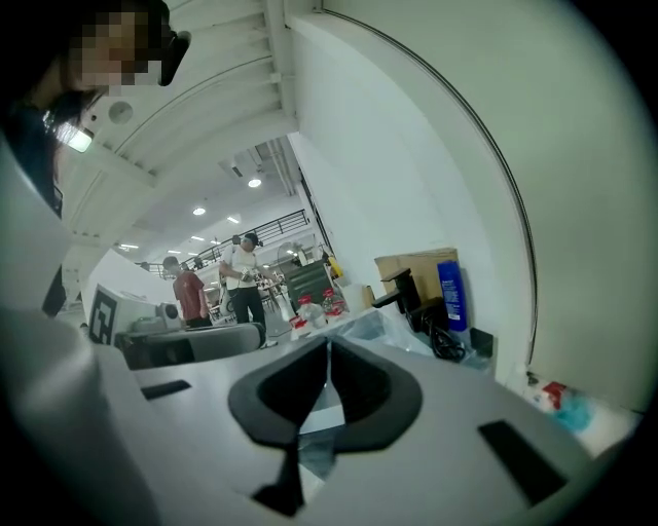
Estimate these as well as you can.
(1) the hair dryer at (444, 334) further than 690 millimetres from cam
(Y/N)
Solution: N
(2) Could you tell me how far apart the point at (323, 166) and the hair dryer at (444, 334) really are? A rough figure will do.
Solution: approximately 1405 millimetres
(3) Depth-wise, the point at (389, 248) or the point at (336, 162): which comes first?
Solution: the point at (389, 248)
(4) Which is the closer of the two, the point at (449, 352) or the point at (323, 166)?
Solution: the point at (449, 352)
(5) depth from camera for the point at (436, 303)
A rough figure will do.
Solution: approximately 366 millimetres
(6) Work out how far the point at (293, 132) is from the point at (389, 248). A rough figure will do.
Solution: approximately 1706 millimetres
